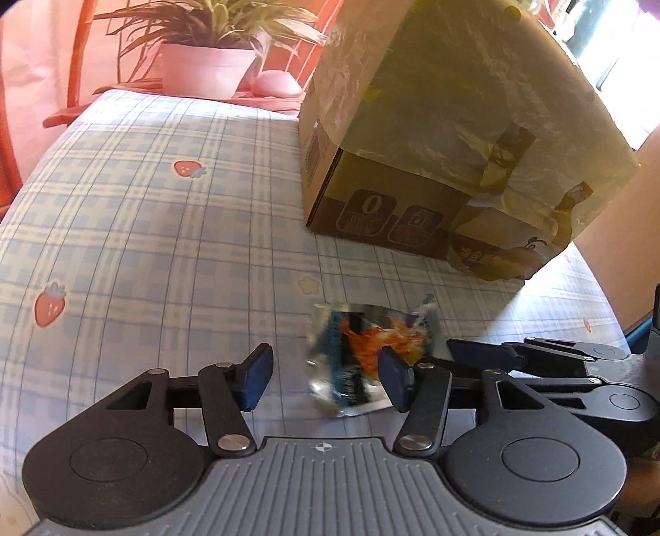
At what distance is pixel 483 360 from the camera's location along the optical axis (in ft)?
0.57

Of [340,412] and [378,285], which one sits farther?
[378,285]

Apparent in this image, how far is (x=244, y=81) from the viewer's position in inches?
15.22

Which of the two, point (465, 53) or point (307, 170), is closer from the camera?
point (465, 53)

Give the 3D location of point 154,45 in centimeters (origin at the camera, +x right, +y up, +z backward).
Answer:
(-22.6, 30.8, -27.4)

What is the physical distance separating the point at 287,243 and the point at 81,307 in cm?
15.1

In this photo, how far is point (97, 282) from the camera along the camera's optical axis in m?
0.15

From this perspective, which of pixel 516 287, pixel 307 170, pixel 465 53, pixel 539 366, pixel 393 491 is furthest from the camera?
pixel 516 287

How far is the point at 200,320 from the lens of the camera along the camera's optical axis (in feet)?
0.55

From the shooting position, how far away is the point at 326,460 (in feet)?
0.17

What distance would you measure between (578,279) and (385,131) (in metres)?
0.52

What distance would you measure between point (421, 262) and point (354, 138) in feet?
0.46

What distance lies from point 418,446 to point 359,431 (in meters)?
0.12

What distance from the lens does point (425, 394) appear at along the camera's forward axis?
81 mm

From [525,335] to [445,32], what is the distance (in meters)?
0.29

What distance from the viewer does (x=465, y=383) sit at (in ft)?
0.30

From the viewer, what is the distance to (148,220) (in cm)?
19.1

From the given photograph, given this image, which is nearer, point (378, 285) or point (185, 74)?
point (378, 285)

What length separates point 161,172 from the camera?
0.22 meters

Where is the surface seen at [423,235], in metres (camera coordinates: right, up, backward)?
(0.082, 0.035, -0.247)

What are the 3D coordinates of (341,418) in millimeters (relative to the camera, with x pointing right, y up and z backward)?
(10, -81, -164)

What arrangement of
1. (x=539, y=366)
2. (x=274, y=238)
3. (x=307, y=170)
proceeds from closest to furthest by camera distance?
(x=539, y=366) → (x=274, y=238) → (x=307, y=170)
